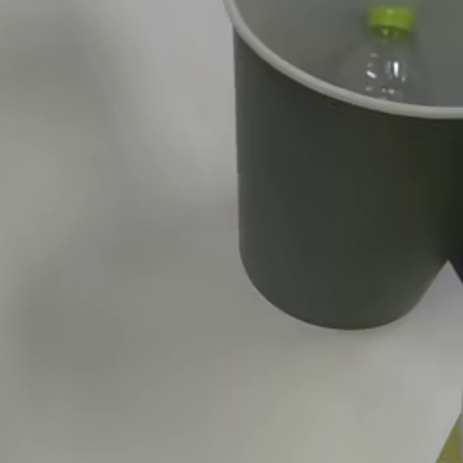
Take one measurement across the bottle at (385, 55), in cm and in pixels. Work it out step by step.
True size ≈ 5.5 cm
Edge pixels: (341, 55), (417, 55)
Size in pixels = 417 - 341 = 76 px
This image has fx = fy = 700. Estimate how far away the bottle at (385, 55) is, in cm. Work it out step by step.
Depth = focal length * true size / size in pixels = 700 * 5.5 / 76 = 50.7 cm
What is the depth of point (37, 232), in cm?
58.6
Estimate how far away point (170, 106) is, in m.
0.68
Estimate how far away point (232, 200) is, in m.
0.60
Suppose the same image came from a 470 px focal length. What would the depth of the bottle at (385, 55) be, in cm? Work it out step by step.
Depth = focal length * true size / size in pixels = 470 * 5.5 / 76 = 34.0 cm
